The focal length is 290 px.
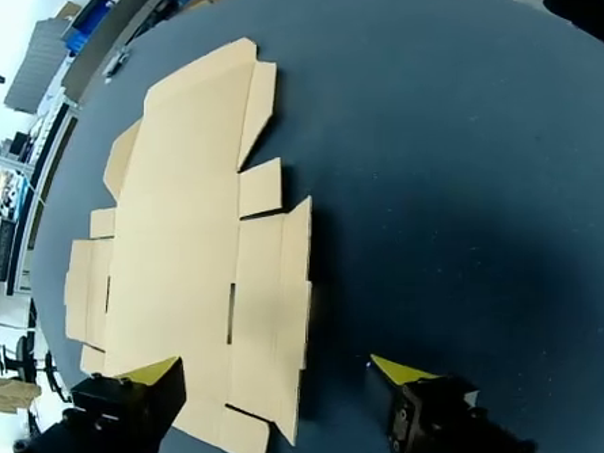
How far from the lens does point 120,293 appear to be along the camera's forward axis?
0.261m

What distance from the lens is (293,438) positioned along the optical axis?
14.6 centimetres

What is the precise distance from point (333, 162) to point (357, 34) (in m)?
0.140

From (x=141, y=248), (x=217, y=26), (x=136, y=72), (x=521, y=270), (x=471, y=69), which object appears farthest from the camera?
(x=136, y=72)

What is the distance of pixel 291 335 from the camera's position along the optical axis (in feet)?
0.542

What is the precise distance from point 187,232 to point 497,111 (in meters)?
0.262

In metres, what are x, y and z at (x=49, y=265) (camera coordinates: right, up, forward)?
(-0.500, -0.059, 0.401)

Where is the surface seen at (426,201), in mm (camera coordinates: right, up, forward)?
(75, 17, 160)

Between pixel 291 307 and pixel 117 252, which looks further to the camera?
pixel 117 252

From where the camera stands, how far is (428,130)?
0.560ft

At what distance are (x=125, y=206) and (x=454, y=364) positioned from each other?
350 millimetres

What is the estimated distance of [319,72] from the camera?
0.221 meters

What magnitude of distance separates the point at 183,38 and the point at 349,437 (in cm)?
54.3

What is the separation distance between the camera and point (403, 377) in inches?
3.23

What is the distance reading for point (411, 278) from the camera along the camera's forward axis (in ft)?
0.500

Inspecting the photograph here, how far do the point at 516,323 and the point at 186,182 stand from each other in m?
0.280

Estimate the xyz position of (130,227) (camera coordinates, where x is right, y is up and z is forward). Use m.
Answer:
(-0.188, 0.004, 0.277)

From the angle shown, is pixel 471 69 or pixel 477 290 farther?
pixel 471 69

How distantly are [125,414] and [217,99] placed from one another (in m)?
0.284

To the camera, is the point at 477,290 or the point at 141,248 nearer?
the point at 477,290

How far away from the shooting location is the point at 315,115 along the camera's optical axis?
210 mm

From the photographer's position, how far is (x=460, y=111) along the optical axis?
16.4 centimetres

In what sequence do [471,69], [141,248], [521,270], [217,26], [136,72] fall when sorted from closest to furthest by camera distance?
[521,270] → [471,69] → [141,248] → [217,26] → [136,72]
